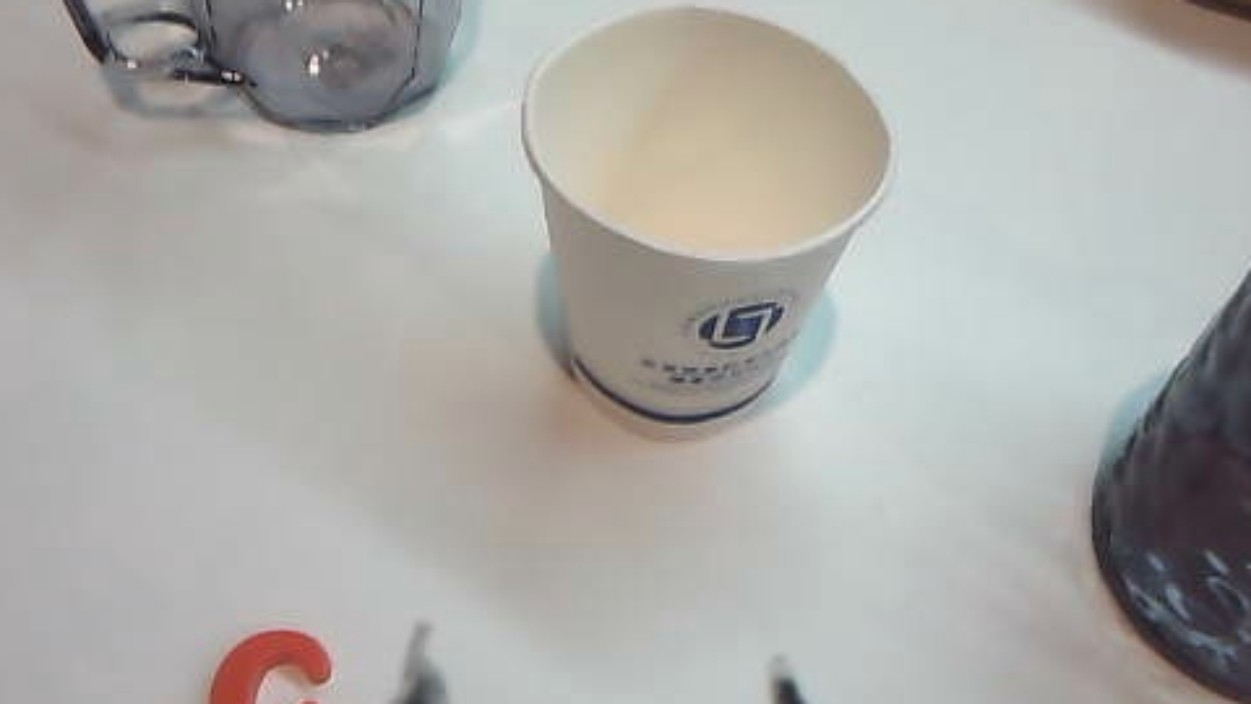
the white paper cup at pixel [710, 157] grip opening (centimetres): 6.9
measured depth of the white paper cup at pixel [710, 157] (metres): 0.285
